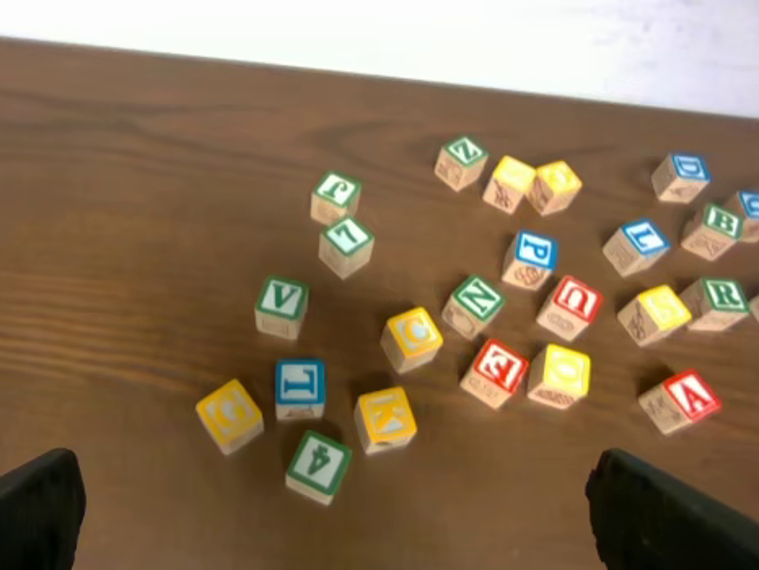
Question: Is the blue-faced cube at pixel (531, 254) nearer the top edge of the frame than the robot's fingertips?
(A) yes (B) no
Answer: A

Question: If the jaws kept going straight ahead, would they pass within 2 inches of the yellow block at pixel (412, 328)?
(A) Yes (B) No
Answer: B

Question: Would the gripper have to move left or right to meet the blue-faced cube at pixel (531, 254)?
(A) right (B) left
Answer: A

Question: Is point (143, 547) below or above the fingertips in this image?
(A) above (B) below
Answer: B

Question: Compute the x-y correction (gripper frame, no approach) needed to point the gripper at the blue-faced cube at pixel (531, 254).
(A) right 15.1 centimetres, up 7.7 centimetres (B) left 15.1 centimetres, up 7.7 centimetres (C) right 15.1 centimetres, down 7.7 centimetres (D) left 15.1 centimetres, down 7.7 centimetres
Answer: C

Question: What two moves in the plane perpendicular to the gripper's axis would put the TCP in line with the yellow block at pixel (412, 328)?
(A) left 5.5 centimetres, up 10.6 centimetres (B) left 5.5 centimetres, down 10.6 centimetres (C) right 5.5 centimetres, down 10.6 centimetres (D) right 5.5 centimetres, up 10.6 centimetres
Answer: C

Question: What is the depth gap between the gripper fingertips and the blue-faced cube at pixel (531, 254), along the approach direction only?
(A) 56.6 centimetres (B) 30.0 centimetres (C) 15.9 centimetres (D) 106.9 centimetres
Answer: B

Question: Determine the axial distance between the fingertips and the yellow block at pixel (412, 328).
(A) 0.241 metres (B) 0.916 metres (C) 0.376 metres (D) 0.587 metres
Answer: A

